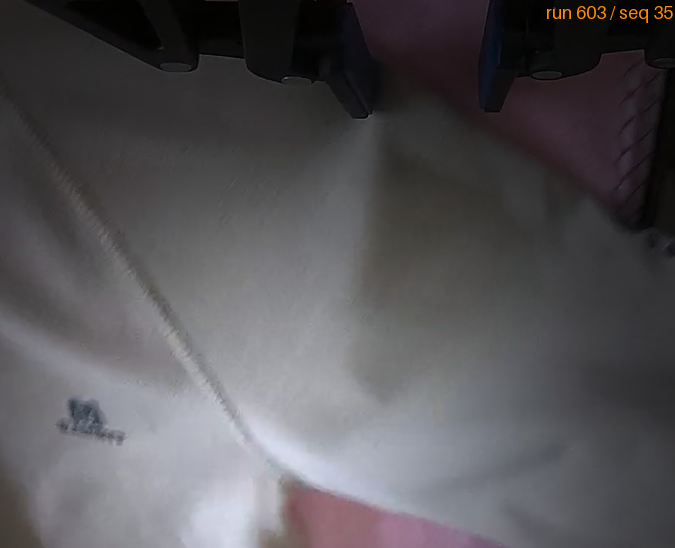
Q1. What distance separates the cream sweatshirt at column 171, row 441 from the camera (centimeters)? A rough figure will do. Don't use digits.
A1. Twenty-two centimetres

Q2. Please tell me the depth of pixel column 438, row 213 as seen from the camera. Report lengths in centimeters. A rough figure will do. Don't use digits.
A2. Eighteen centimetres

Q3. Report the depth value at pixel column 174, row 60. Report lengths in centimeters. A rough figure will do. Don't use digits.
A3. Nine centimetres

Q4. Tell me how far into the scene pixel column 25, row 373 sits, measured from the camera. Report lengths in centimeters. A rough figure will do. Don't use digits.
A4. Twenty-one centimetres

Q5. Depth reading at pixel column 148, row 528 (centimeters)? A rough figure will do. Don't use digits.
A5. Twenty-five centimetres

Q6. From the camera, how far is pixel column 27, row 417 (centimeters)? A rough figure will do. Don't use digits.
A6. Twenty-two centimetres

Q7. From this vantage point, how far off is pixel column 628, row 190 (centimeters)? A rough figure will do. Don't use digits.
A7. Eighteen centimetres

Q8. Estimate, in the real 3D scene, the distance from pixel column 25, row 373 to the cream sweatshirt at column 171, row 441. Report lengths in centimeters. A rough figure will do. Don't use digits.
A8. Seven centimetres

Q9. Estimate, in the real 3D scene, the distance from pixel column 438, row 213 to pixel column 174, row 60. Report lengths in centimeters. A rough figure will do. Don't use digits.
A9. Eleven centimetres

